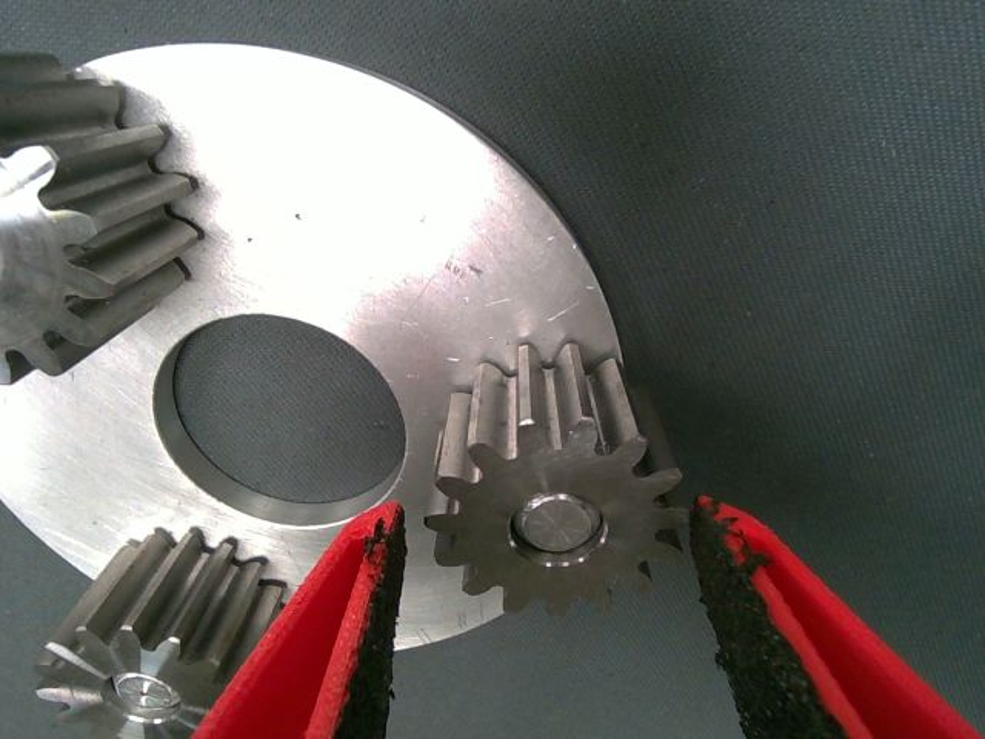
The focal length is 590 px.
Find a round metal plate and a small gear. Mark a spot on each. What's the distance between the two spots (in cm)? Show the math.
Round metal plate: pixel (357, 214), depth ~ 10.0 cm
Small gear: pixel (94, 242), depth ~ 8.2 cm
Difference in the image plane ~ 3.4 cm
Depth difference = 10.0 - 8.2 = 1.8 cm
Total distance = sqrt(difference in the image plane**2 + depth difference**2) = sqrt(3.4**2 + 1.8**2) = 3.8 cm
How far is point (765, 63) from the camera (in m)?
0.095
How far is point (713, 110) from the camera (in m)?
0.098
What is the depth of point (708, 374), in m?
0.120
